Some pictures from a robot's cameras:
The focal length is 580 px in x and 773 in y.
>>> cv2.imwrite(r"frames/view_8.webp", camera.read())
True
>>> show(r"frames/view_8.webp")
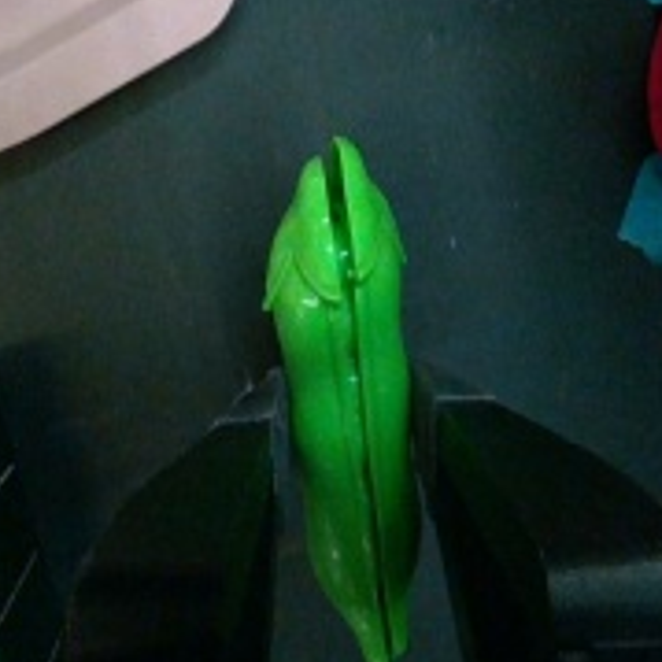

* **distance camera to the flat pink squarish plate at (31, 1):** 15 centimetres
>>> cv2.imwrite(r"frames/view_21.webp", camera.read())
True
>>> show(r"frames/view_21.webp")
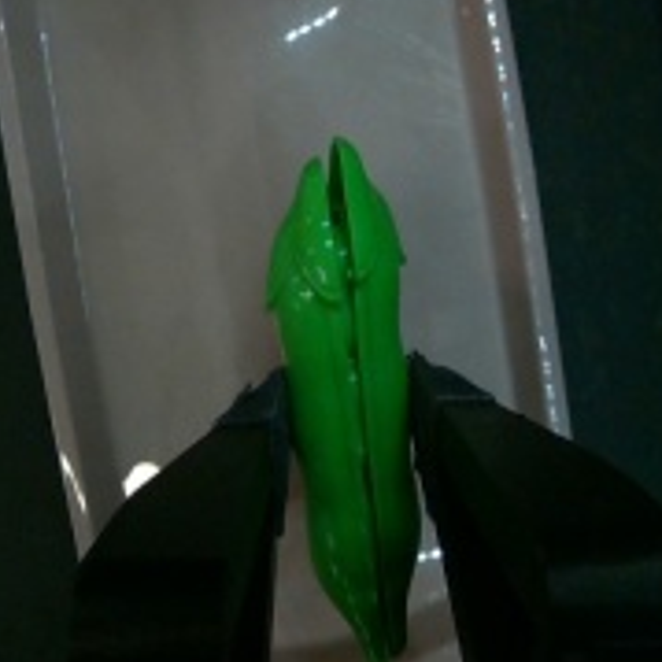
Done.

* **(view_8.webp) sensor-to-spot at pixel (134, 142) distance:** 16 centimetres
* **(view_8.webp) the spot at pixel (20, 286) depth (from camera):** 16 centimetres
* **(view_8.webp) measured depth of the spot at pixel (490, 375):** 19 centimetres
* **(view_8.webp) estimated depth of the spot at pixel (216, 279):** 17 centimetres
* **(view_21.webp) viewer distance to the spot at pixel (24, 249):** 18 centimetres
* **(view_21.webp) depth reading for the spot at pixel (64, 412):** 18 centimetres
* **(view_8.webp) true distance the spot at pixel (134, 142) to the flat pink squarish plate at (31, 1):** 4 centimetres
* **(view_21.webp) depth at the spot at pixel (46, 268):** 18 centimetres
